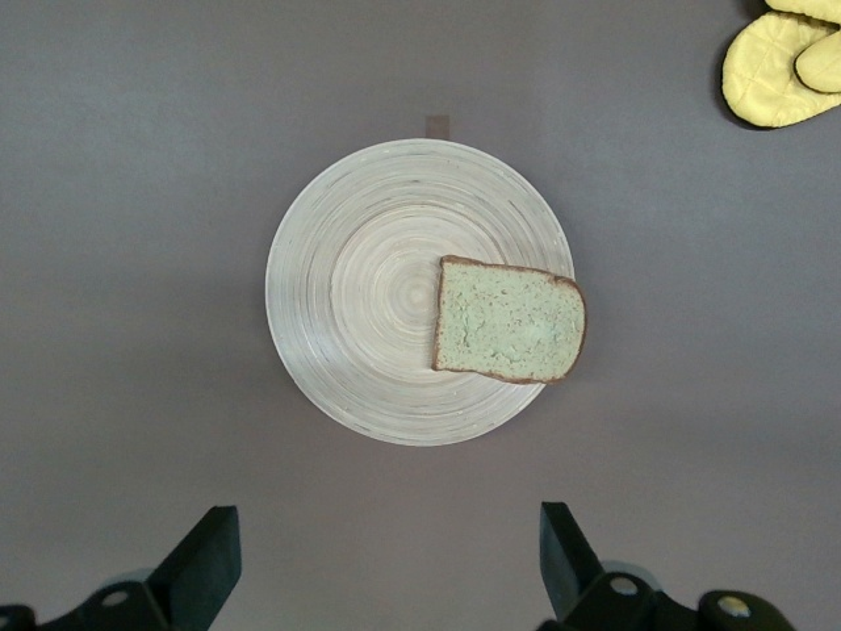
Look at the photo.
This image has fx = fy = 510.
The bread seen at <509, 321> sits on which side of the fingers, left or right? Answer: right
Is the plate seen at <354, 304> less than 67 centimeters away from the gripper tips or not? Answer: yep
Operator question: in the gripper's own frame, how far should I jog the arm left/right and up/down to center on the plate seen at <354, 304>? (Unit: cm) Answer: left by 6.3, up by 4.8
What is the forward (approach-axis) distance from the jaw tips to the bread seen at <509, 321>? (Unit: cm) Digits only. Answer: 32.4
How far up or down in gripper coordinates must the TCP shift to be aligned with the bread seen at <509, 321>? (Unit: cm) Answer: up by 3.4
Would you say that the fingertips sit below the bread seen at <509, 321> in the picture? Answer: yep
